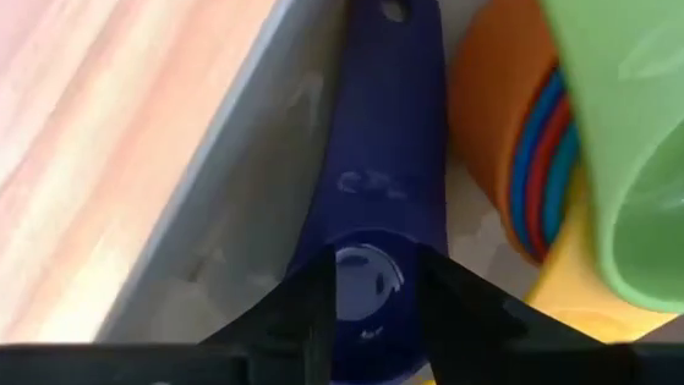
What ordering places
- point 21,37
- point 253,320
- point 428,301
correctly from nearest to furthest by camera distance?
point 253,320, point 428,301, point 21,37

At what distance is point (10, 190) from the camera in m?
0.127

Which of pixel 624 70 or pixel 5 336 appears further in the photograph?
pixel 5 336

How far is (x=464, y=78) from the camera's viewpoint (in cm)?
13.0

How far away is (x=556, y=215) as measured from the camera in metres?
0.096

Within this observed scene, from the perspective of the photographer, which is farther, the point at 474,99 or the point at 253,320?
the point at 474,99

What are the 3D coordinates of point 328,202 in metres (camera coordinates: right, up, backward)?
(-0.004, -0.003, -0.109)

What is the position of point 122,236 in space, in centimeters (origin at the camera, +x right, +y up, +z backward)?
(-7.4, -1.5, -13.4)

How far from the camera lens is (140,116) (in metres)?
0.129

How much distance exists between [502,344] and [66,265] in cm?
13.8

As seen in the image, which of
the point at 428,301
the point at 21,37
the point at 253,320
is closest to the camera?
the point at 253,320

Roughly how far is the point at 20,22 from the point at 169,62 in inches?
1.74

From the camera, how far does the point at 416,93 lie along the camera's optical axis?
0.126 m

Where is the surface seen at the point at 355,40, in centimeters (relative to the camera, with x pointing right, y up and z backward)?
(0.4, 4.9, -12.8)

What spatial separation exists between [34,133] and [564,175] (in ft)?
0.507

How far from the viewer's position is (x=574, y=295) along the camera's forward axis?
9.4 cm

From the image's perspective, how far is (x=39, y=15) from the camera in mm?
120

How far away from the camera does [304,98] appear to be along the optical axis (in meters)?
0.141

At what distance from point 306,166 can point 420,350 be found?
0.074m

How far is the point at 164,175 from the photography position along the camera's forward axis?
13.3 centimetres

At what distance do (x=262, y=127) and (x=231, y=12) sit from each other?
0.126 ft

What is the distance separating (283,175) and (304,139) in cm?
1.5

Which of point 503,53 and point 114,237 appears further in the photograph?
point 114,237
